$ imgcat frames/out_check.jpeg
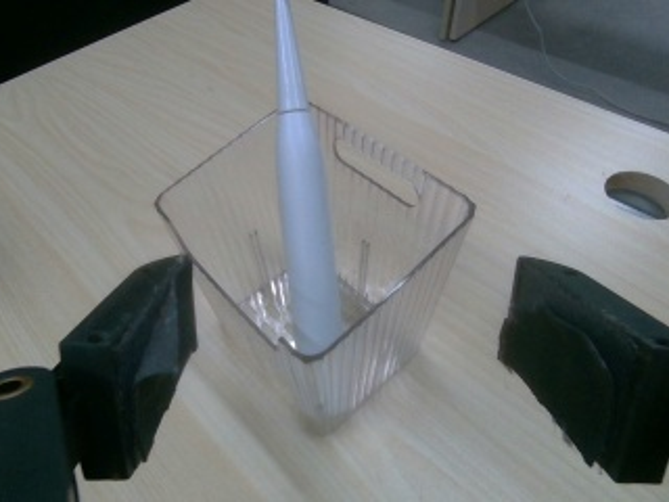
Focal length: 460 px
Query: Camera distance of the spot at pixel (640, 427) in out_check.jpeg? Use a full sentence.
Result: In camera coordinates, the spot at pixel (640, 427) in out_check.jpeg has a depth of 2.7 inches.
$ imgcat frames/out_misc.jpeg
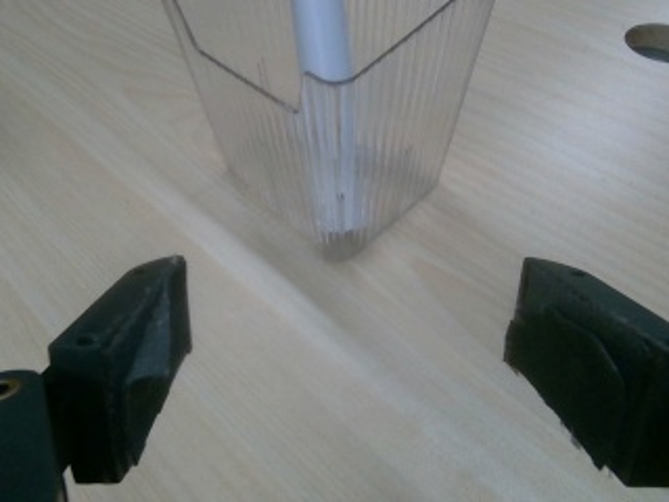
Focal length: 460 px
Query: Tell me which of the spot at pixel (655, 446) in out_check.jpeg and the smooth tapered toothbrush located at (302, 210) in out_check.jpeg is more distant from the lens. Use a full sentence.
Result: Between the spot at pixel (655, 446) in out_check.jpeg and the smooth tapered toothbrush located at (302, 210) in out_check.jpeg, the more distant from the lens is the smooth tapered toothbrush located at (302, 210) in out_check.jpeg.
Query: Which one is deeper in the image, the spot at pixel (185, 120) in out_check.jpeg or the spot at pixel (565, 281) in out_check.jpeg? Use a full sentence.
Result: Of the pair the spot at pixel (565, 281) in out_check.jpeg and the spot at pixel (185, 120) in out_check.jpeg, the one farther out is the spot at pixel (185, 120) in out_check.jpeg.
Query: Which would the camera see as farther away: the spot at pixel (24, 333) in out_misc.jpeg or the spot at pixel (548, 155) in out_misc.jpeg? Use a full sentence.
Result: Of the pair the spot at pixel (24, 333) in out_misc.jpeg and the spot at pixel (548, 155) in out_misc.jpeg, the one farther out is the spot at pixel (548, 155) in out_misc.jpeg.
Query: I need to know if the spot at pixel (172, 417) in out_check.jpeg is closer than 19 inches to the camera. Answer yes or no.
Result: Yes.
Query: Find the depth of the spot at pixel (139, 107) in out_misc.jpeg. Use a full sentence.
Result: The depth of the spot at pixel (139, 107) in out_misc.jpeg is 11.9 inches.
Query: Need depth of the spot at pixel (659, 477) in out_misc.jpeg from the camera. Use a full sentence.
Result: As far as I can tell, the spot at pixel (659, 477) in out_misc.jpeg is 2.8 inches from the camera.
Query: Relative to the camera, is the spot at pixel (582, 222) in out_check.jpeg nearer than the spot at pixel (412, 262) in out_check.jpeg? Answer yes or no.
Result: No.
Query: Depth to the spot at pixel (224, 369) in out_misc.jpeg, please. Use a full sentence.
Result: From where the picture was taken, the spot at pixel (224, 369) in out_misc.jpeg is about 7.8 inches away.
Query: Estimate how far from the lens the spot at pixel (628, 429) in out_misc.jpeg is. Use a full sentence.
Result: The distance between the camera and the spot at pixel (628, 429) in out_misc.jpeg comes out to 2.8 inches.
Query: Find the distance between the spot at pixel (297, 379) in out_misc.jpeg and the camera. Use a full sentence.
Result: The camera sees the spot at pixel (297, 379) in out_misc.jpeg at a depth of 7.7 inches.
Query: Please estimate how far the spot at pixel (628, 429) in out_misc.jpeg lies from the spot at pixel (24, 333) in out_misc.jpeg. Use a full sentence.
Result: Taking depth into account, the spot at pixel (628, 429) in out_misc.jpeg and the spot at pixel (24, 333) in out_misc.jpeg are 9.4 inches apart.
